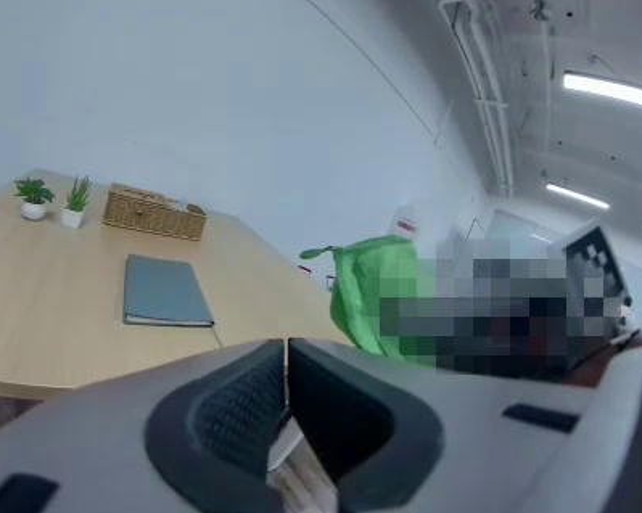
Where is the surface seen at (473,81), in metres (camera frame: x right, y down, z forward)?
(1.618, -1.665, 1.894)

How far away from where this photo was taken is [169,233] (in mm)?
640

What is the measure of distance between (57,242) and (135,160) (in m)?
0.718

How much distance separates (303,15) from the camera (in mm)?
992

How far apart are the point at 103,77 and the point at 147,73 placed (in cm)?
19.5

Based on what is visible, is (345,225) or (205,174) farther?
(345,225)

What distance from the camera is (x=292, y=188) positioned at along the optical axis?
1475 millimetres

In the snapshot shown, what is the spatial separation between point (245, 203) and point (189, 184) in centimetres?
34.5

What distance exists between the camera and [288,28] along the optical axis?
3.231ft

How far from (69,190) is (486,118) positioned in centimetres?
367.4

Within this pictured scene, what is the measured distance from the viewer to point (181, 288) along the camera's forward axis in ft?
1.426

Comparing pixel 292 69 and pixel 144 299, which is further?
pixel 292 69

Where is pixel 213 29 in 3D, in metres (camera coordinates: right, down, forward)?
(-0.481, -1.073, 0.765)

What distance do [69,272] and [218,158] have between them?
973 millimetres

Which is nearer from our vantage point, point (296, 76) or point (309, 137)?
point (296, 76)

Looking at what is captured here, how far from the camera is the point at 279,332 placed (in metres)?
0.481

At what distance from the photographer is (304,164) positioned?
1.463m

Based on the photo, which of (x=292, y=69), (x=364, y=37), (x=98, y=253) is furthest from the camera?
(x=364, y=37)

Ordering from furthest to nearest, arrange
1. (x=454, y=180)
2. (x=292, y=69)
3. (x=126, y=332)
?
(x=454, y=180) > (x=292, y=69) > (x=126, y=332)

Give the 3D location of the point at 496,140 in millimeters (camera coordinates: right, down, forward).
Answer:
(2380, -1415, 2692)

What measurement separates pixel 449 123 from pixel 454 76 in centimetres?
58.3

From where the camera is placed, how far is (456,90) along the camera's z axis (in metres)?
2.395

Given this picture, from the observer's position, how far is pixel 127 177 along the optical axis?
0.844 m
